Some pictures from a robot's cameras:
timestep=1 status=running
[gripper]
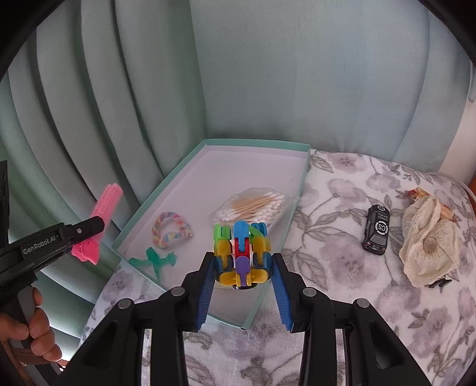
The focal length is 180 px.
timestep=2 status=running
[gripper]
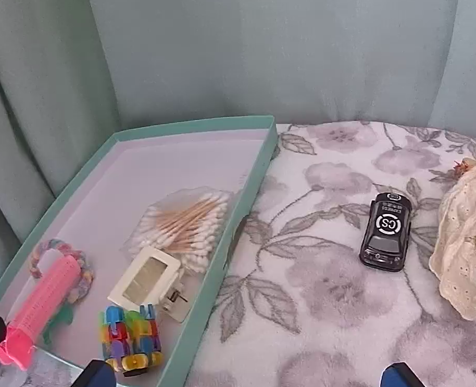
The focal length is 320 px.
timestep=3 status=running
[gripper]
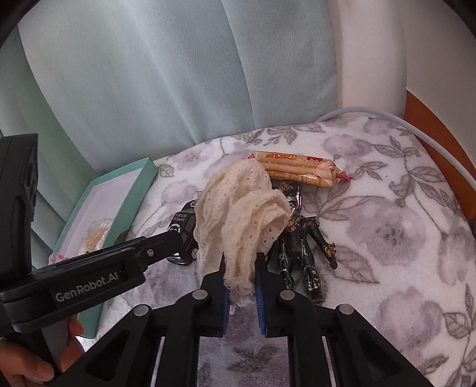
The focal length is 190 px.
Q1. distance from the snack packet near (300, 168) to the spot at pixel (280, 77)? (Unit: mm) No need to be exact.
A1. Around 138mm.

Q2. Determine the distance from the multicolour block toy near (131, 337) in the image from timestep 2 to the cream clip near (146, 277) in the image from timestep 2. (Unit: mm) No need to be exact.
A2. Around 51mm.

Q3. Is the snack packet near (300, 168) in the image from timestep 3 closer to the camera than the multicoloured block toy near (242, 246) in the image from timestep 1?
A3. No.

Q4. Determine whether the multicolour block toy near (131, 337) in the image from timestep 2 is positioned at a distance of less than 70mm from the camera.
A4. No.

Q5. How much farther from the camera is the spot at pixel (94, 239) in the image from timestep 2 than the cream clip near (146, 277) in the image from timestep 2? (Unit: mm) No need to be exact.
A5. Around 91mm.

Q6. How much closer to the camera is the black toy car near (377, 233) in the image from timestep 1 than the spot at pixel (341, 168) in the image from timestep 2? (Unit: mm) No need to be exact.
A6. 136mm.

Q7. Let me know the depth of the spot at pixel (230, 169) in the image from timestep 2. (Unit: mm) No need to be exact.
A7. Around 334mm.

